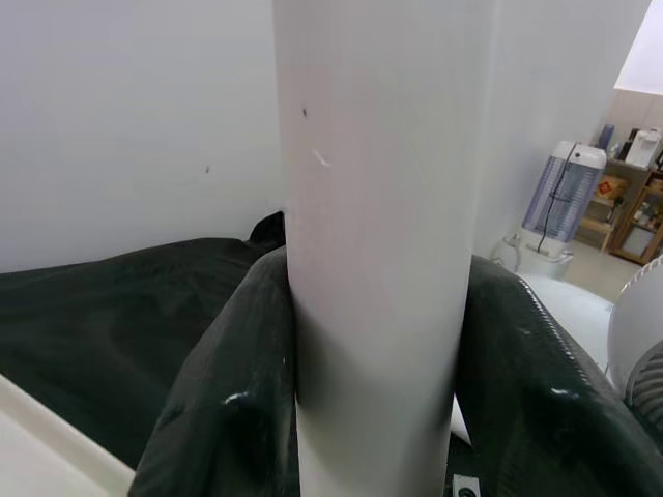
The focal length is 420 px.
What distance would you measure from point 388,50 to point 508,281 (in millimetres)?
44

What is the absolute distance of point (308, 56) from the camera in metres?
0.061

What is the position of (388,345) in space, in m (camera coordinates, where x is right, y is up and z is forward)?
(0.009, -0.016, 0.068)

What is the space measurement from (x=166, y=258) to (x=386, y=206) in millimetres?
584

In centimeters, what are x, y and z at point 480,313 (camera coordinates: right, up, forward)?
(2.5, -1.1, 7.1)

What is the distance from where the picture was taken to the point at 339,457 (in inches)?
3.12

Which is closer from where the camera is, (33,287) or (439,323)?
(439,323)

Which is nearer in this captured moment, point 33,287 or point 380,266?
point 380,266

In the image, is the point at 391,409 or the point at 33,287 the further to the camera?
the point at 33,287

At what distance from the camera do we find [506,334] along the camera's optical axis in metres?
0.064

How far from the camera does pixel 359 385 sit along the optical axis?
71 mm

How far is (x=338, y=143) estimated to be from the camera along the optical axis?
0.062 meters

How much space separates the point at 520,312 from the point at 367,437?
1.37 inches

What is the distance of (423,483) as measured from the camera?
8.3cm

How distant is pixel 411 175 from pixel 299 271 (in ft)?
0.081

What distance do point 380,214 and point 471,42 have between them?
2.8 cm

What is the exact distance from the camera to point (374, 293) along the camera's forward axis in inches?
2.59

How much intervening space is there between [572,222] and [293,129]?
1528 mm

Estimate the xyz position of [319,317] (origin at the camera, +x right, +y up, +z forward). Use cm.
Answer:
(-0.3, -1.2, 7.0)

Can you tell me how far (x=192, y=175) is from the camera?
58.2 centimetres

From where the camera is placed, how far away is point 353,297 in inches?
2.62
